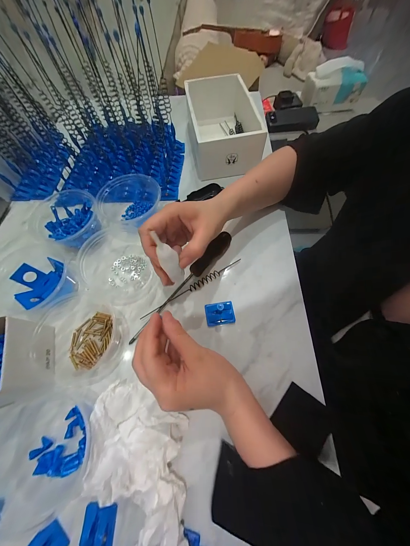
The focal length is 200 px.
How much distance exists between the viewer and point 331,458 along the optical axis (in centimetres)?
23.8

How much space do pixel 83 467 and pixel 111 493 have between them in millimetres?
40

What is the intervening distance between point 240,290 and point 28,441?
1.154ft

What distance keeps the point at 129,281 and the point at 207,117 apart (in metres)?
0.48

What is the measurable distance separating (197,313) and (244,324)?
77mm

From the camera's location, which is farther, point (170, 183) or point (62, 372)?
point (170, 183)

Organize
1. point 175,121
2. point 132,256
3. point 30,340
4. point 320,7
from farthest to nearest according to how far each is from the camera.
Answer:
point 320,7 → point 175,121 → point 132,256 → point 30,340

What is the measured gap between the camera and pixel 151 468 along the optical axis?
22.4cm

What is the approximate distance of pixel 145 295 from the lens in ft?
1.10

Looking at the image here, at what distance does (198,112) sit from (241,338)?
21.75 inches

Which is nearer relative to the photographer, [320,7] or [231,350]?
[231,350]

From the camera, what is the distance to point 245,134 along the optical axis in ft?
1.18

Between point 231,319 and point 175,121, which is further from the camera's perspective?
point 175,121

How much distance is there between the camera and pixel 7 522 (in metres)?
0.22

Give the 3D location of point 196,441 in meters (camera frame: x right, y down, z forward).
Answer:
(-0.010, 0.210, 0.245)

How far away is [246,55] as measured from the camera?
1.00m

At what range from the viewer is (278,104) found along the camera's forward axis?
61.1cm

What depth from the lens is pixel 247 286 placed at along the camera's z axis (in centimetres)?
33.1

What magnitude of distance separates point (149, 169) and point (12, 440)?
50.0 cm

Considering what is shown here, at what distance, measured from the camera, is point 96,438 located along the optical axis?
22.4 centimetres

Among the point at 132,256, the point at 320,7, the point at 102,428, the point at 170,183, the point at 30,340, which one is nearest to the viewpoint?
the point at 102,428

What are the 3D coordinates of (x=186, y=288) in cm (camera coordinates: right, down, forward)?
(-3.1, 2.6, 32.7)

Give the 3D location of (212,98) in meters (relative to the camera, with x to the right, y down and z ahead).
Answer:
(0.018, -0.426, 0.477)
